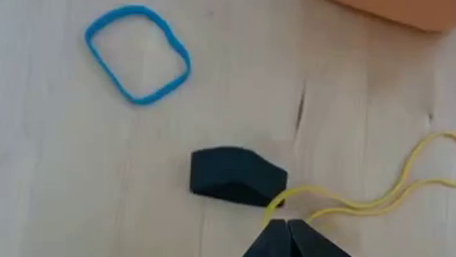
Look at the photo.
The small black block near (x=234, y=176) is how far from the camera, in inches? Approximately 8.3 inches
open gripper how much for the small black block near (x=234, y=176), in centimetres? Approximately 2.9 centimetres
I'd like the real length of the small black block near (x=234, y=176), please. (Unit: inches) Approximately 2.1 inches
